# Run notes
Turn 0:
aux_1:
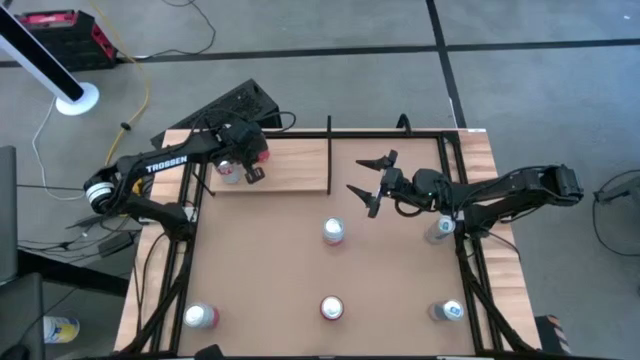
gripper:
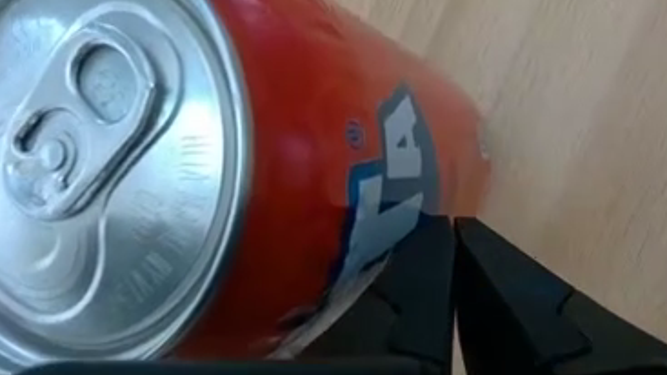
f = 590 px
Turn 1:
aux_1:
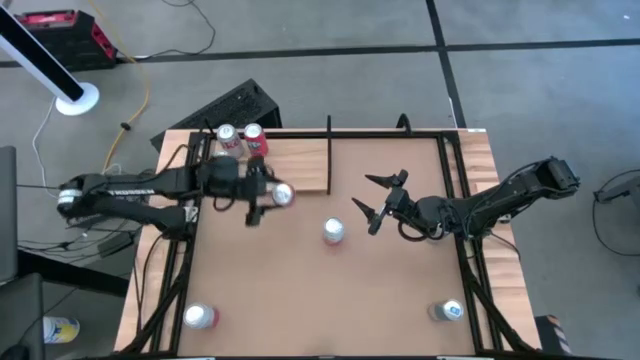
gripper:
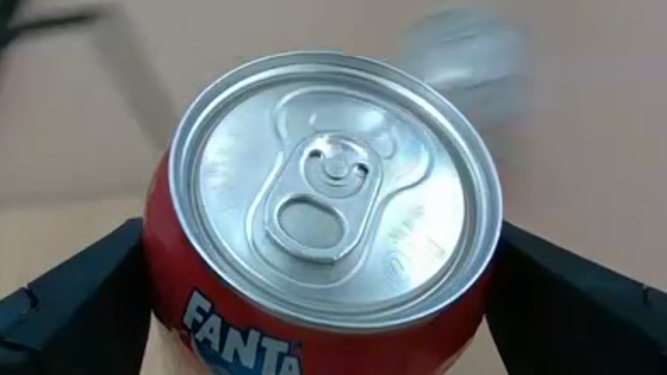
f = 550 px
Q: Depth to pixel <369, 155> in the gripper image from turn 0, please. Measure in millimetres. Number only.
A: 96
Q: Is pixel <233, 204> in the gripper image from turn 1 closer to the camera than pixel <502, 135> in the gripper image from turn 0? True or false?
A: True.
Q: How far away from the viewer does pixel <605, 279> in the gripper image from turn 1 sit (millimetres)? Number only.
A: 84
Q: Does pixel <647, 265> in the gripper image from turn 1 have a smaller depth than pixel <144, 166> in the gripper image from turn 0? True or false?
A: False.
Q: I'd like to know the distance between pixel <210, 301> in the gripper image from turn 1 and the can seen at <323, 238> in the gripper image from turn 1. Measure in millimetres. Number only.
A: 18
